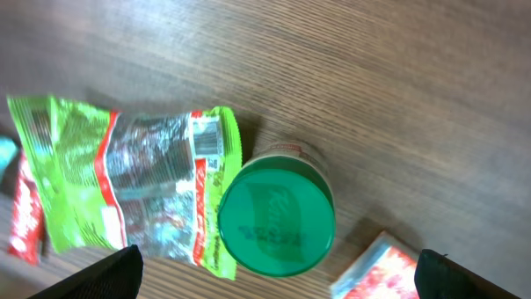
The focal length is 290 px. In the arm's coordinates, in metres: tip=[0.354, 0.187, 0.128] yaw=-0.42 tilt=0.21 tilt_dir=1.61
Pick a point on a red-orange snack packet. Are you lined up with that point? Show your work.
Red-orange snack packet: at (374, 289)
Going straight down, the gripper lands at: (289, 196)
Error right in the picture ≈ 0.063 m
Error up in the picture ≈ -0.094 m
Picture right, in the arm's axes = (cos(yaw), sin(yaw)) = (cos(-0.42), sin(-0.42)) = (0.913, -0.408)
Picture up, in the arm's axes = (-sin(yaw), cos(yaw)) = (0.408, 0.913)
Move = error right · picture right + error up · picture up = 0.063 · (0.913, -0.408) + (-0.094) · (0.408, 0.913) = (0.019, -0.112) m
New position = tip + move = (0.354, 0.187) + (0.019, -0.112) = (0.373, 0.075) m
Length of the move = √(0.019² + (-0.112)²) = 0.114 m
Lined up (within 0.02 m)? 0.114 ≥ 0.02, so no
